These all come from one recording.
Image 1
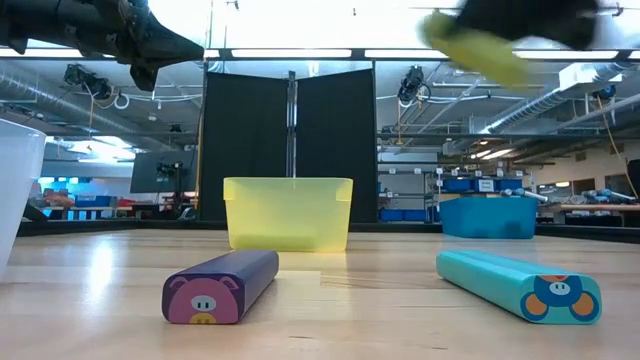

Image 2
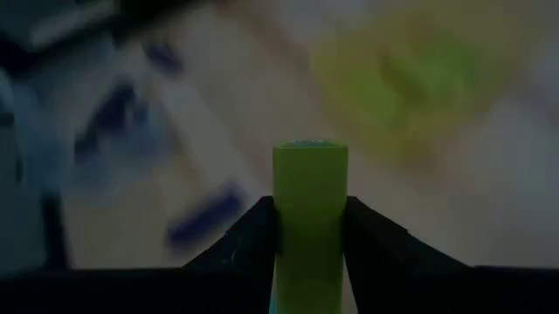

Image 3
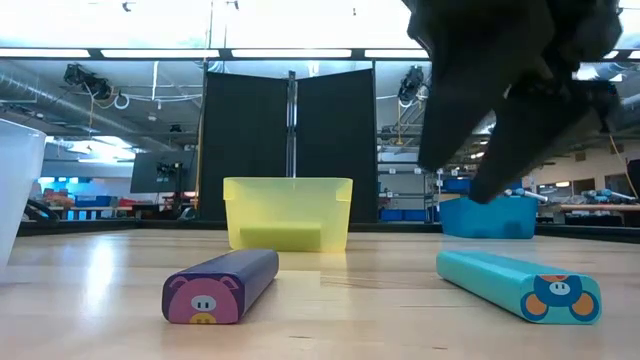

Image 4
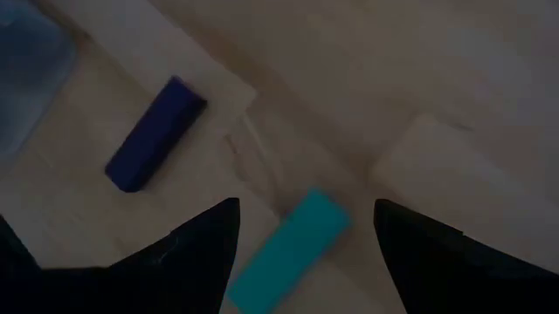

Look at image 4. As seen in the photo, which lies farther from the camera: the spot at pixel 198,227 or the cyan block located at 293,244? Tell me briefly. I'd go with the cyan block located at 293,244.
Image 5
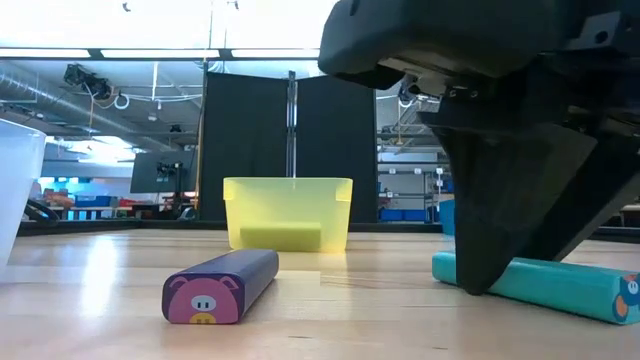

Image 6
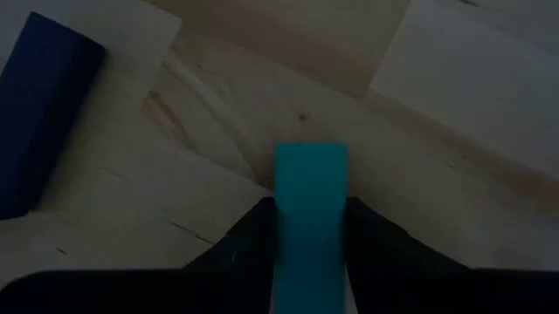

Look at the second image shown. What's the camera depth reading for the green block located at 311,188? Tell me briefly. It's roughly 9.1 cm from the lens.
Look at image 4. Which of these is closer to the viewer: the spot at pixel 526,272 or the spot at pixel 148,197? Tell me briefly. The spot at pixel 526,272.
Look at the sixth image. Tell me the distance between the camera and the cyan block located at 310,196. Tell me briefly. 9.3 cm or so.
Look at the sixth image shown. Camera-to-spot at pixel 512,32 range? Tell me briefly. 9.9 cm from the camera.
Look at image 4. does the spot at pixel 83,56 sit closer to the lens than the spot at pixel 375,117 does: no
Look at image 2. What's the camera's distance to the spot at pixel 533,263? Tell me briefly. It's about 19.9 cm away.
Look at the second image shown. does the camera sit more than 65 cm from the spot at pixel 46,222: no
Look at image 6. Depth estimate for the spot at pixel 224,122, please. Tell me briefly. Its depth is about 10.6 cm.
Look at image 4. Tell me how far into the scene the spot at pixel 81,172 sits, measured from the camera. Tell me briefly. About 20.2 cm.
